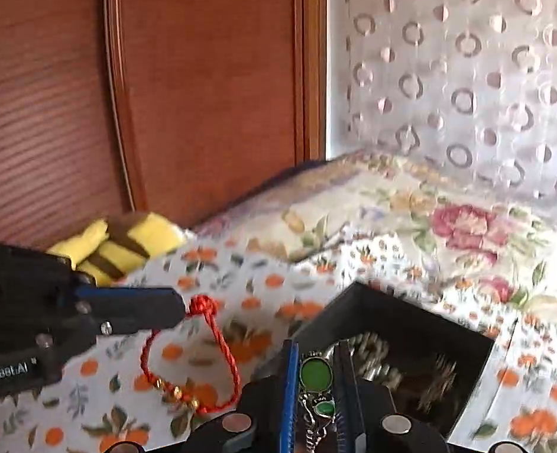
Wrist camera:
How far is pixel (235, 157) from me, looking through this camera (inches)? Roughly 46.5 in.
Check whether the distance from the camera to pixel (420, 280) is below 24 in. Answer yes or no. No
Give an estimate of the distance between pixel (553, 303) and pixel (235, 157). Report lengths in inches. About 40.4 in.
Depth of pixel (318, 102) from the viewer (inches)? Around 88.4 in.
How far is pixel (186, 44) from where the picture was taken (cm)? Pixel (186, 44) sits about 90.4 cm away.
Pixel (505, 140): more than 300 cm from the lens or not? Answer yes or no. No
